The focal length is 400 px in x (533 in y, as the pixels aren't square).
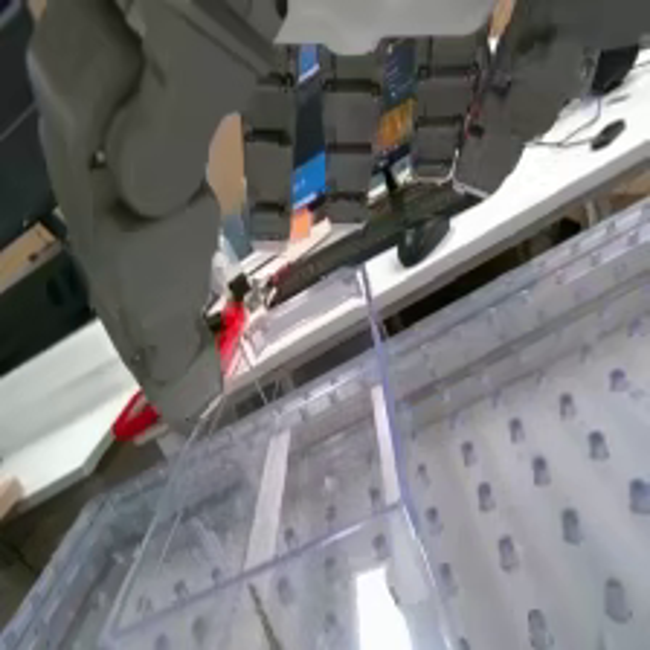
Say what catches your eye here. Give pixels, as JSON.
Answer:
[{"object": "clear container", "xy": [311, 549]}]

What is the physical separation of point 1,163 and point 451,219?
108.3 cm

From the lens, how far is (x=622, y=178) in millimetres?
554

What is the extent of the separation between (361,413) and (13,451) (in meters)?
1.170

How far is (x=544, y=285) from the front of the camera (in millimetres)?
276

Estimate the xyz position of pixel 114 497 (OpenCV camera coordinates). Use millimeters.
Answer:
(-212, 130, 390)

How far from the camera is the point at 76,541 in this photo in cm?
36.0

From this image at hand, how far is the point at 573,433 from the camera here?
0.175 m

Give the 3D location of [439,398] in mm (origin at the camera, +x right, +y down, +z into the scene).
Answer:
(67, 35, 241)

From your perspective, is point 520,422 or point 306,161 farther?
point 306,161

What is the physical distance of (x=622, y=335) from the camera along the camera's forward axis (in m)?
0.205

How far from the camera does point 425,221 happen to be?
24.95 inches

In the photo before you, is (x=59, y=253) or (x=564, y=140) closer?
(x=564, y=140)

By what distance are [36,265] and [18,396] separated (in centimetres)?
26.2

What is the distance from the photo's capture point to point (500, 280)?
0.308 metres

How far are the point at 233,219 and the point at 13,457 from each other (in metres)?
1.621

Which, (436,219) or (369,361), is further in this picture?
(436,219)

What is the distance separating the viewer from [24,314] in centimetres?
95.1
